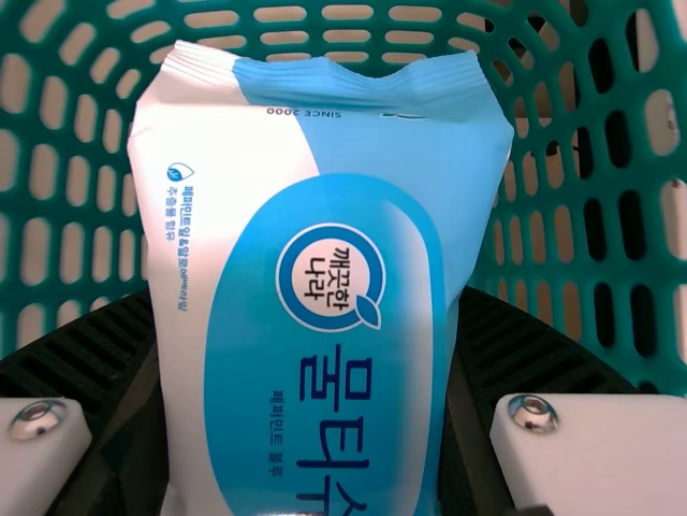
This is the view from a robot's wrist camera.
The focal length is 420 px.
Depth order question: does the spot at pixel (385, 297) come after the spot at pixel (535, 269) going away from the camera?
No
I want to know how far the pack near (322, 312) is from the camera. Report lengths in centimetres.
8.1 cm
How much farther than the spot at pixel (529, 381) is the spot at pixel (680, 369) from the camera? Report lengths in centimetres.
5.6 cm
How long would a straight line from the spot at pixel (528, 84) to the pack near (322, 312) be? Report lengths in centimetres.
18.2 cm
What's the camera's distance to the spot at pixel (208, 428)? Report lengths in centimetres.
8.2 cm
